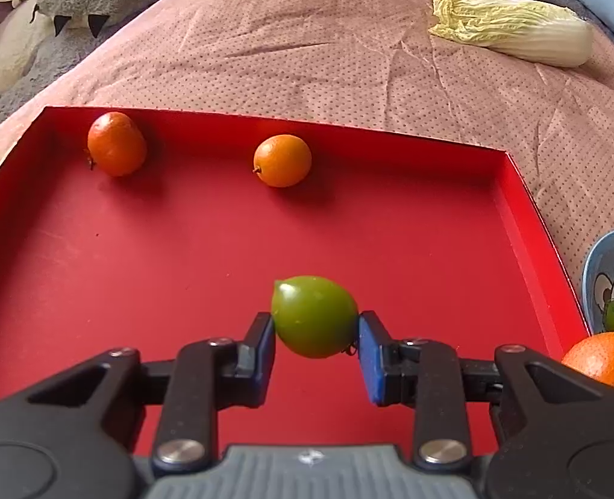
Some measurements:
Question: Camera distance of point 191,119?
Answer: Approx. 10.8 in.

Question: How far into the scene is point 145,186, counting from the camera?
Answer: Approx. 10.5 in.

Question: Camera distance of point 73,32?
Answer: Approx. 26.6 in.

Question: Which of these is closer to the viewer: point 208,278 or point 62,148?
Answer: Point 208,278.

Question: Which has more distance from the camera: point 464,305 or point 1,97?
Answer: Point 1,97.

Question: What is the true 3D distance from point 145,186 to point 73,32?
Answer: Approx. 24.9 in.

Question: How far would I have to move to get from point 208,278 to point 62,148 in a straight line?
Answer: Approx. 6.0 in.

